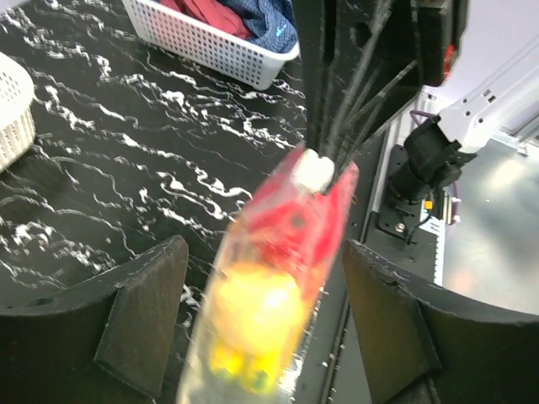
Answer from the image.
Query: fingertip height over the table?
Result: 28.9 cm
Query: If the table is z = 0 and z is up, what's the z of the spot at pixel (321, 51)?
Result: 34.1 cm
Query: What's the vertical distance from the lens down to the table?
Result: 42.4 cm
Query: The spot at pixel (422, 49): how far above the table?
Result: 34.8 cm
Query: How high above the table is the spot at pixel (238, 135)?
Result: 0.0 cm
